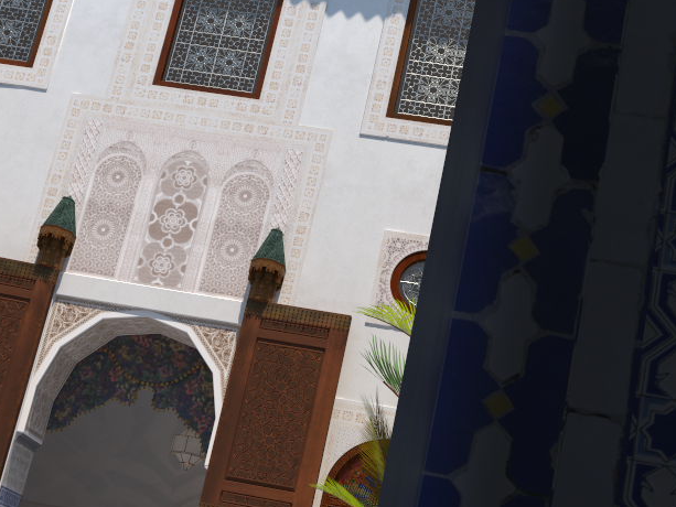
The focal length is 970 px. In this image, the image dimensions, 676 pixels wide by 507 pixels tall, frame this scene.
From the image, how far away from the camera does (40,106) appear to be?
5.98 metres

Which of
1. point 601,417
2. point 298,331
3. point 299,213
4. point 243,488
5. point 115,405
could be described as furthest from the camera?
point 115,405

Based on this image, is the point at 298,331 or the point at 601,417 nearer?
the point at 601,417

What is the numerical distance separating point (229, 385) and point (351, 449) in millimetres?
726

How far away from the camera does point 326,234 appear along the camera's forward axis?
18.0ft

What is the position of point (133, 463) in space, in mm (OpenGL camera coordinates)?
(-1588, -1609, -7368)

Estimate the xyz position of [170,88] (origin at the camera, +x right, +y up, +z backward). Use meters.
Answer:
(-0.97, 0.93, -5.95)

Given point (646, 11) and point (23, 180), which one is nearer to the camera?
point (646, 11)

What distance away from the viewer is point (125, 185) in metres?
5.71

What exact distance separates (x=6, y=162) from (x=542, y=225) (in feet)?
19.4

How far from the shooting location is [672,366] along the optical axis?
0.27 m

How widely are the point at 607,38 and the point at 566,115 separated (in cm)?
3

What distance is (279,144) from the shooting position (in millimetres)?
5736

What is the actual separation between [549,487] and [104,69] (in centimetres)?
607

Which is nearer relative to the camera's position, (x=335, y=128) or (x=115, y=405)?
(x=335, y=128)

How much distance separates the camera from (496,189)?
30cm

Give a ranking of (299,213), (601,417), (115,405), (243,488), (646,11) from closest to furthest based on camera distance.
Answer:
(601,417) → (646,11) → (243,488) → (299,213) → (115,405)

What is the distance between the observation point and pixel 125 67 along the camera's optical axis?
6036 mm

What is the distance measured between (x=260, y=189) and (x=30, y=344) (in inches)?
60.4

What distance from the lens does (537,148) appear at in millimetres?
305

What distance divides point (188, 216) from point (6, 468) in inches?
67.3

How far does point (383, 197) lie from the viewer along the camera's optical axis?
219 inches

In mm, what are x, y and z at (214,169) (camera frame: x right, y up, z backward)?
(-699, 462, -5705)
